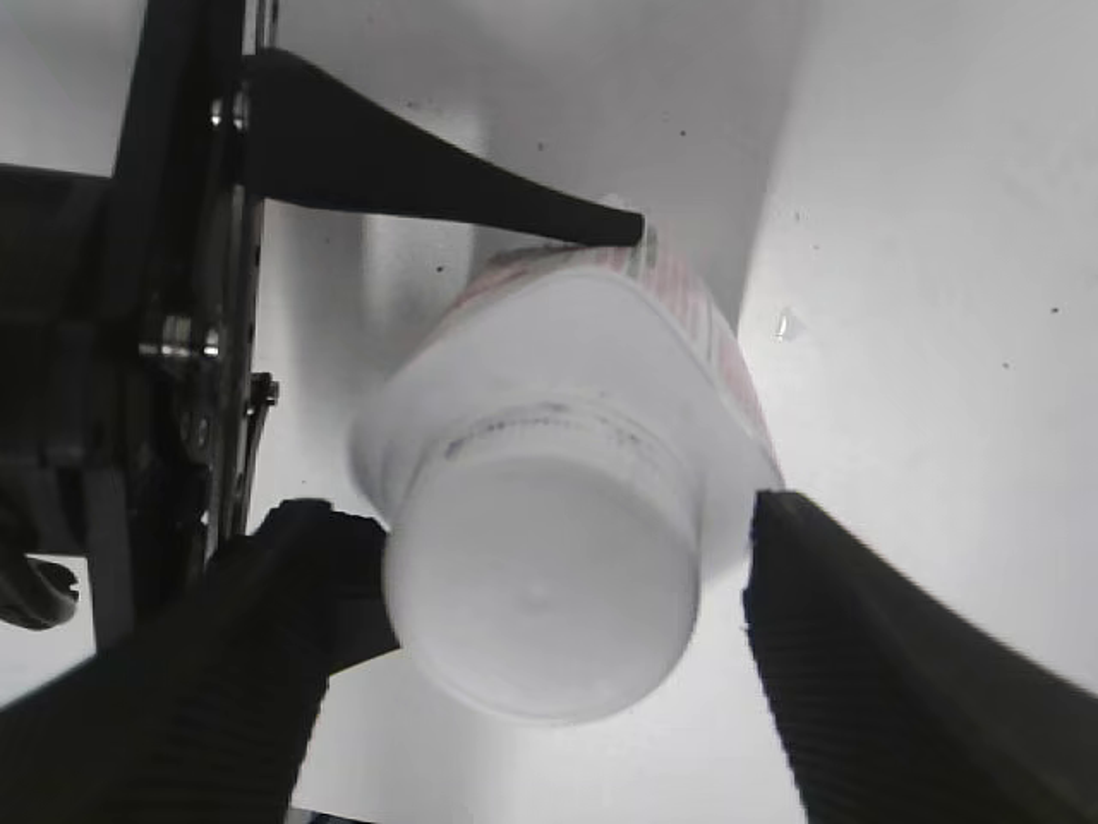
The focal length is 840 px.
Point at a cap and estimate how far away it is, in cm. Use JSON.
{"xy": [541, 593], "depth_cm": 10.6}
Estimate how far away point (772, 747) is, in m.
0.26
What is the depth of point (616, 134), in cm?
19.8
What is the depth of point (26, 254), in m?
0.13
